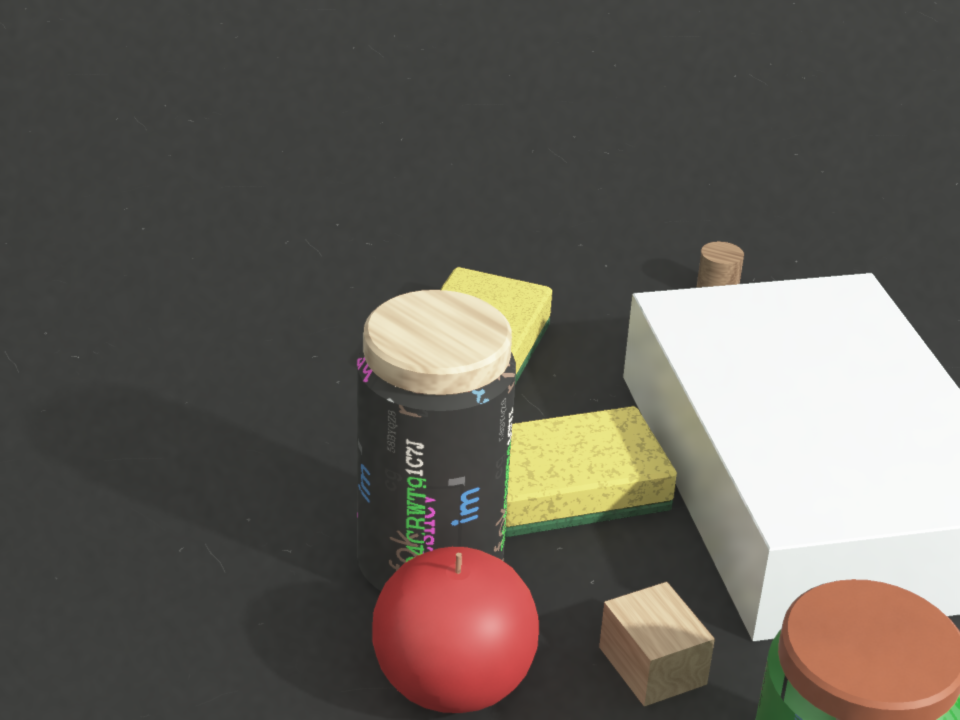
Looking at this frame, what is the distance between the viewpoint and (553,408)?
976 mm

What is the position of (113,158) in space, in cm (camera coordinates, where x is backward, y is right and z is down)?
(-119.6, -25.7, -14.1)

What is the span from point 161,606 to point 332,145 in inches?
19.05

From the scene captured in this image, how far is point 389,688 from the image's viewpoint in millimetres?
792

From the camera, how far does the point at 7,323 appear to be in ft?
3.356

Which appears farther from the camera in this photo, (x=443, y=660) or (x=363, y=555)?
(x=363, y=555)

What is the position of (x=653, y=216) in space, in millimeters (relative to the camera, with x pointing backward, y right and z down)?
(-1161, 118, -98)

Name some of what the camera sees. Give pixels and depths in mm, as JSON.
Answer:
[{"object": "jar", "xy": [432, 429], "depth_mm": 769}, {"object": "cylinder", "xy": [720, 265], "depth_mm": 1056}]

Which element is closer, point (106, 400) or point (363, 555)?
point (363, 555)

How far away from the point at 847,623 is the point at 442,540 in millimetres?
204

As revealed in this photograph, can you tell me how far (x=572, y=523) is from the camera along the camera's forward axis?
88.9 cm

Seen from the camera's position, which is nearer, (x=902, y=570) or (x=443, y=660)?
(x=443, y=660)

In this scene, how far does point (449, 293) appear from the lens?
0.805m

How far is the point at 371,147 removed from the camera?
1225 millimetres

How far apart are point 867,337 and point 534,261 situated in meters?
0.249

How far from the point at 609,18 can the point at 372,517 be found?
0.731 metres

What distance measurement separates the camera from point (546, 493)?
873mm

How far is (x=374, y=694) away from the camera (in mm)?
788
